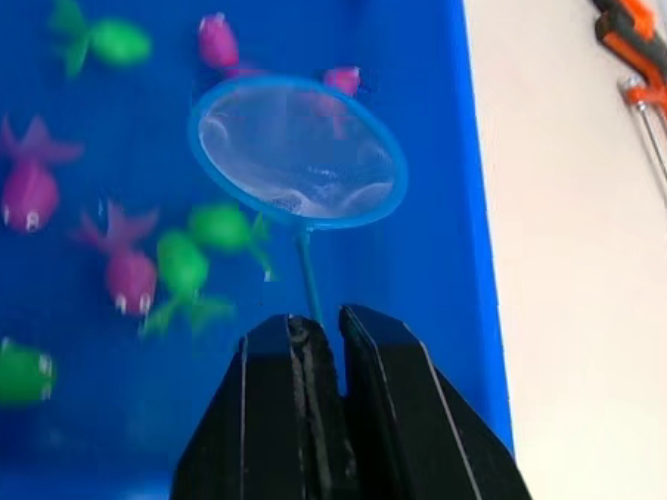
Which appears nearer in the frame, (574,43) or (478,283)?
(478,283)

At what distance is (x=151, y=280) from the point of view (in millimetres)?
187

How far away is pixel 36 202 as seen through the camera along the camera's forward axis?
17.0cm

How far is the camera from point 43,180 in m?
0.174

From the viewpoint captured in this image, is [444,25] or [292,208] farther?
[444,25]

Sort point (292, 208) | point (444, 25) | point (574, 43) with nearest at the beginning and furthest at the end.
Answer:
point (292, 208)
point (444, 25)
point (574, 43)

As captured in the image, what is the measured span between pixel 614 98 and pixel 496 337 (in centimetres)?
40.2

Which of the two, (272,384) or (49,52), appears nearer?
(272,384)

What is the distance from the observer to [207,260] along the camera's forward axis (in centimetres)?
20.5

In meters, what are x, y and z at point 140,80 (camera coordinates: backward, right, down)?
(-0.213, -0.072, -0.063)

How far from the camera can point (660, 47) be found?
558 mm

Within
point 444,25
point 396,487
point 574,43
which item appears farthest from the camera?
point 574,43

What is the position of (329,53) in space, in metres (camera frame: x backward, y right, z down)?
(-0.279, -0.002, -0.093)

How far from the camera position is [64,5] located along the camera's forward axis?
7.97 inches

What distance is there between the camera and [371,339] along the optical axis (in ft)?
0.250

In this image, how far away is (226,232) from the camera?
0.682 ft

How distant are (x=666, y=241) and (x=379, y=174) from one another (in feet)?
1.325

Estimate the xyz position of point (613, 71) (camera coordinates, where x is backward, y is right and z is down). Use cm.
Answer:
(-54.2, 25.0, -16.0)

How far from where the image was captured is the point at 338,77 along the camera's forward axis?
26.4 centimetres

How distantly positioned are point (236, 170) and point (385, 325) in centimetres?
11.8

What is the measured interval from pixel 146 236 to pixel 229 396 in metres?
0.140

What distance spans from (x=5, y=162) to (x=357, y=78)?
0.160 meters

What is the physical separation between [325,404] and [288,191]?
0.125m
